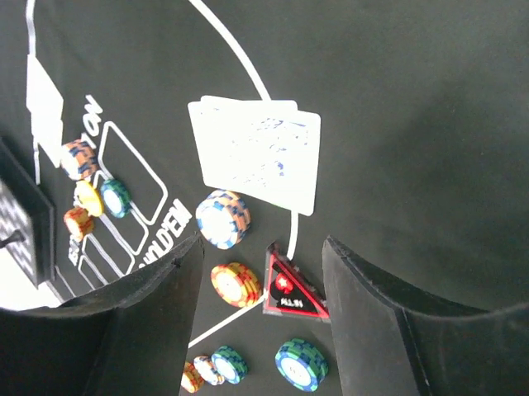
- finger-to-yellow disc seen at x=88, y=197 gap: 13.0 in
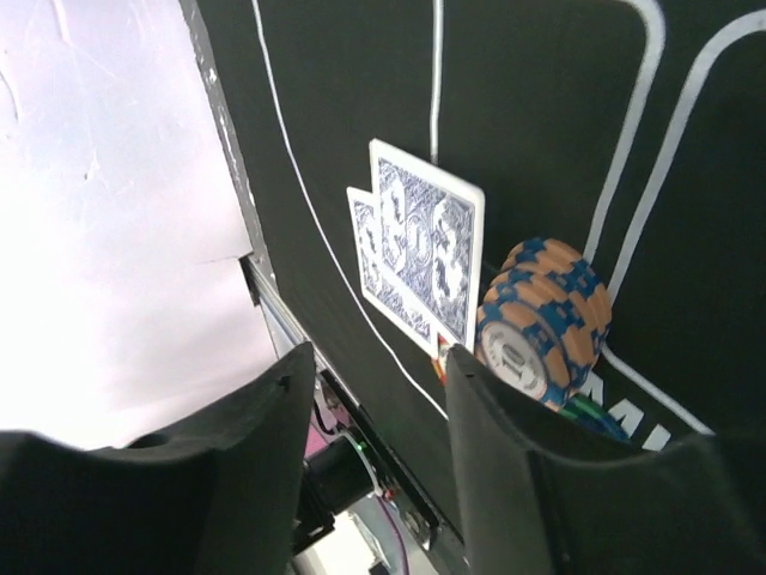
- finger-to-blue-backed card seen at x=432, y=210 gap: 2.3 in
